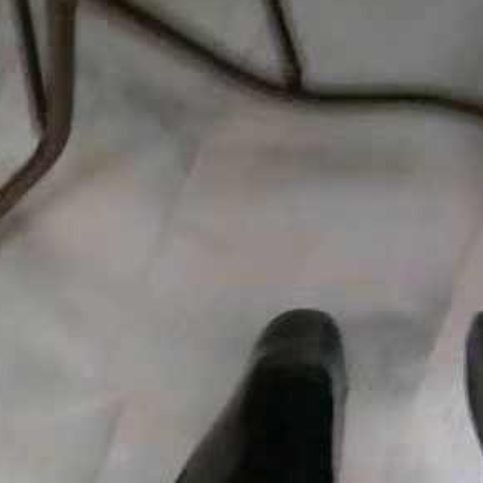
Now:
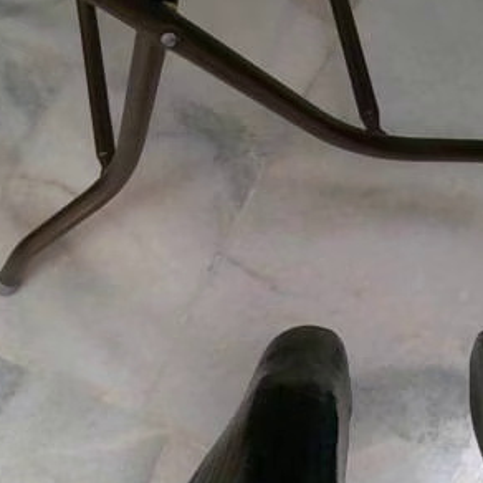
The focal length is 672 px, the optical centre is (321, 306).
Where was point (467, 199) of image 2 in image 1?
[405, 151]
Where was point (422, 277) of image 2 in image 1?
[365, 228]
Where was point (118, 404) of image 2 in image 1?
[77, 373]
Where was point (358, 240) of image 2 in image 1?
[301, 198]
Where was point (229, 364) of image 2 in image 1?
[183, 327]
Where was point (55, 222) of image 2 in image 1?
[0, 195]
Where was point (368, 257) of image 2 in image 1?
[312, 213]
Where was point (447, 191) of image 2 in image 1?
[385, 144]
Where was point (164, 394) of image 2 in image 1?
[122, 360]
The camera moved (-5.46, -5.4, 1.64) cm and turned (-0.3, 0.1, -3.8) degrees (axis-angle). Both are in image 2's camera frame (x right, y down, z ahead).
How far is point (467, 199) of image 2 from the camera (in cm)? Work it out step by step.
In image 1: (405, 151)
Lens distortion: small
Without the rotation = (405, 151) rotated by (0.3, -0.1, 3.8) degrees = (414, 153)
Parallax in x = 414 - 467 = -53 px
Pixels from centre = 414 - 321 = 93 px
Depth = (focal length × move right - pixels from centre × move ahead) / parallax = (672 × (-5.46) - 93 × 1.64) / (-53) = (-3669.12 - 152.52) / (-53) = -3821.64 / (-53) = 72.1 cm
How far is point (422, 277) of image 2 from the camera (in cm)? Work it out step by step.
In image 1: (365, 228)
Lens distortion: small
Without the rotation = (365, 228) rotated by (0.3, -0.1, 3.8) degrees = (369, 227)
Parallax in x = 369 - 422 = -53 px
Pixels from centre = 369 - 321 = 48 px
Depth = (focal length × move right - pixels from centre × move ahead) / parallax = (672 × (-5.46) - 48 × 1.64) / (-53) = (-3669.12 - 78.72) / (-53) = -3747.84 / (-53) = 70.7 cm
